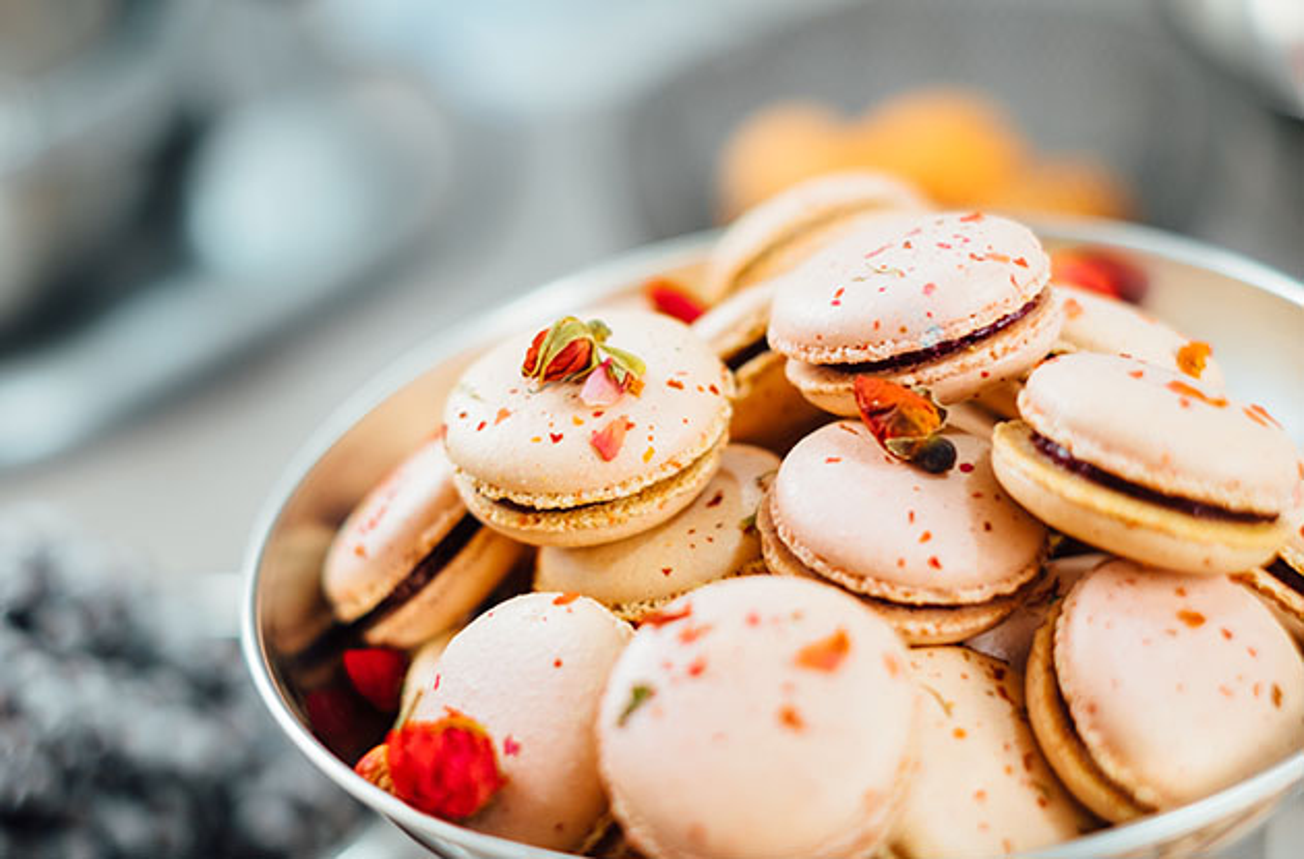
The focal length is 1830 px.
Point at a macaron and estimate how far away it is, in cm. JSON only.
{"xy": [588, 435], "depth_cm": 29.3}
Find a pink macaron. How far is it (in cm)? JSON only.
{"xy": [917, 309], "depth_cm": 28.8}
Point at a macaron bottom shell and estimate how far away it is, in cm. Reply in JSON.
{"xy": [1127, 514], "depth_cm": 26.2}
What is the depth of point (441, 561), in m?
0.325
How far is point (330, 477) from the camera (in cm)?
34.9
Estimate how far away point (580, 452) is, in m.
0.292
